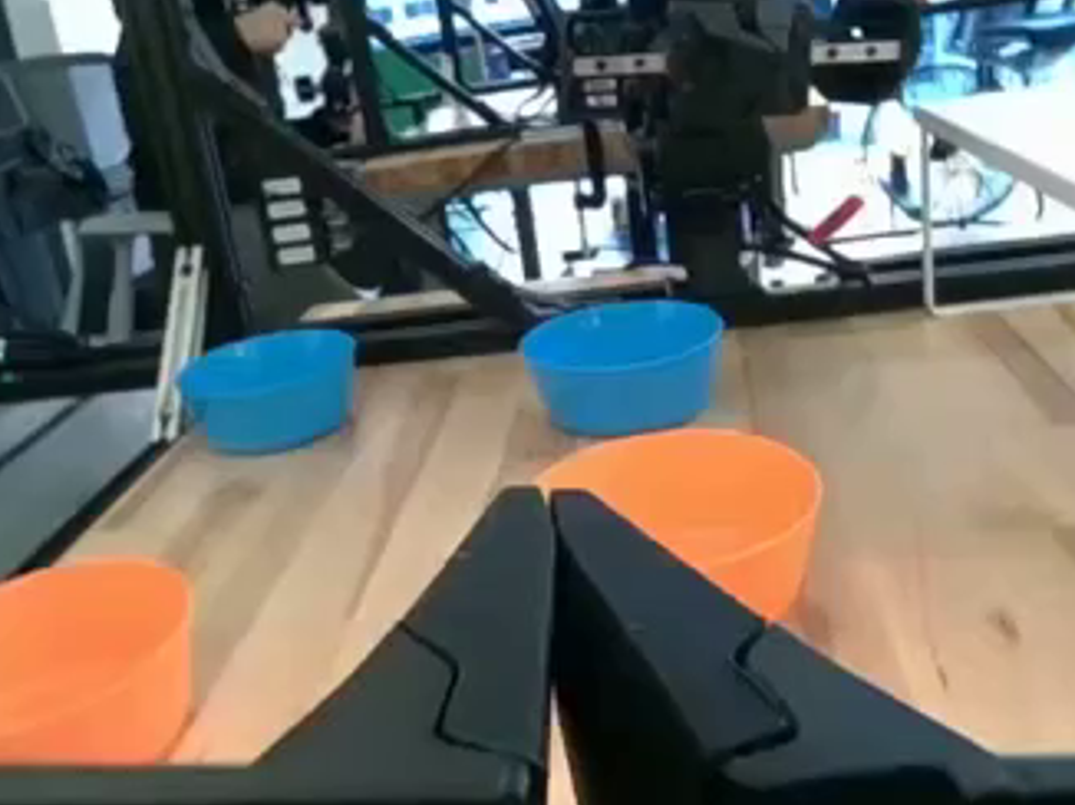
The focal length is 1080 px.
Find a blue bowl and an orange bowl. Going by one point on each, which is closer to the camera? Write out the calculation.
Blue bowl: pixel (651, 397), depth ≈ 58.8 cm
Orange bowl: pixel (44, 671), depth ≈ 45.1 cm
Compare the depths: 45.1 < 58.8
Closer: orange bowl
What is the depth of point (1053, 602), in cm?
39.7
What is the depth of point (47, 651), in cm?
45.3
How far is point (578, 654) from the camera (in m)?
0.089
